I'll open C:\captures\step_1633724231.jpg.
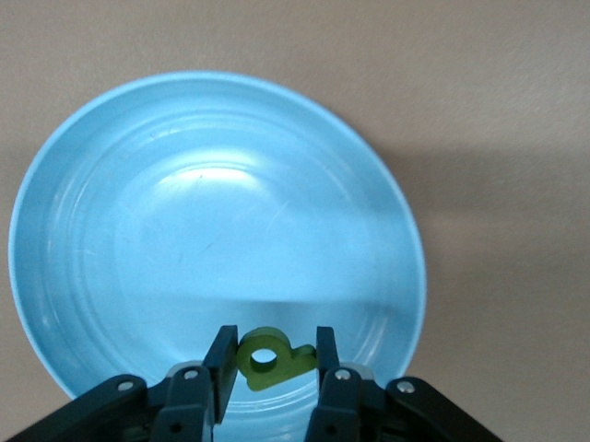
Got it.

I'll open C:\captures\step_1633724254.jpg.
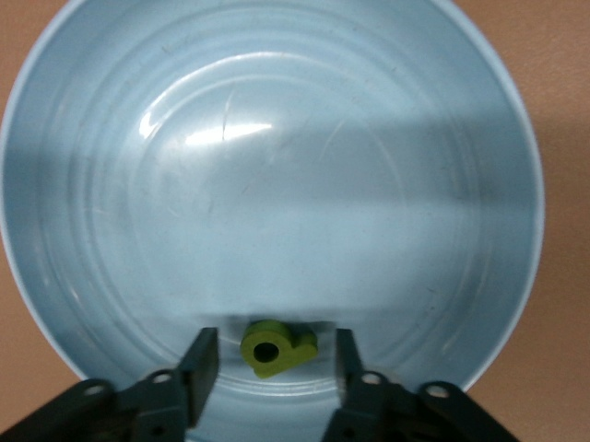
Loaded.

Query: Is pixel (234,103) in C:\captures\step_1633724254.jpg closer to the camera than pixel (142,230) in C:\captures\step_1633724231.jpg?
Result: yes
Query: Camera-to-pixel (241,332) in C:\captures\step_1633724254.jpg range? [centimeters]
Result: approximately 16.6 centimetres
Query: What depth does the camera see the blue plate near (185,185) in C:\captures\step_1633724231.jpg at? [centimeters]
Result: approximately 18.0 centimetres
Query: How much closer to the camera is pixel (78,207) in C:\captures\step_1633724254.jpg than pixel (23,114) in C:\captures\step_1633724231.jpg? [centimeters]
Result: 3.0 centimetres
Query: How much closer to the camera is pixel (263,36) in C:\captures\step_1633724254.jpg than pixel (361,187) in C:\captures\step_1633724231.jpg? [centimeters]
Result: 3.4 centimetres
